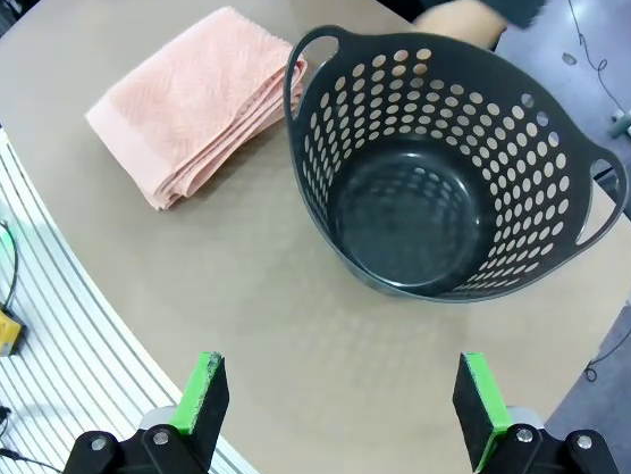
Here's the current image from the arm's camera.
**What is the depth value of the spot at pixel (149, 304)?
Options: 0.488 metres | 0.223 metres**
0.488 metres

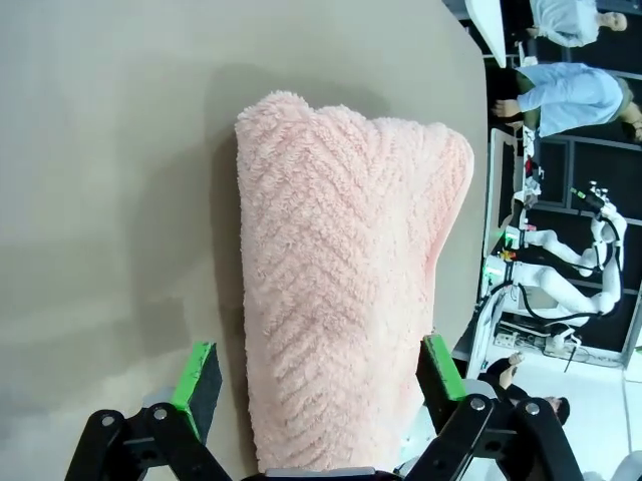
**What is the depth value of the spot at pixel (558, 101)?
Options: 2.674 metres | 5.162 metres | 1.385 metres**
1.385 metres

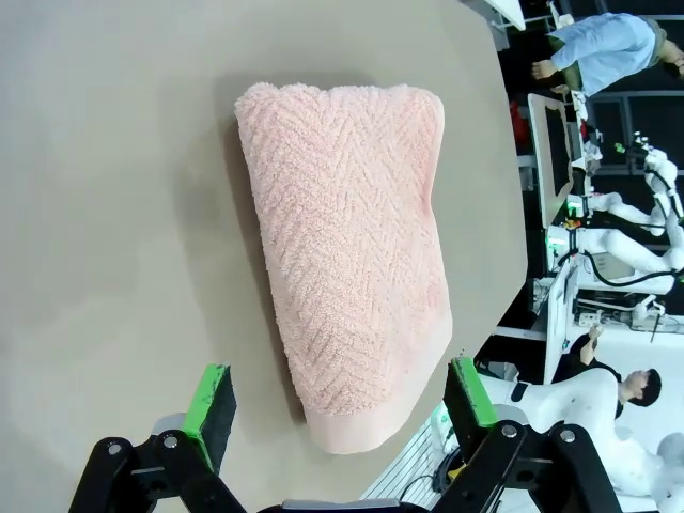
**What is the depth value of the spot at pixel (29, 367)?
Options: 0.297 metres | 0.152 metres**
0.152 metres

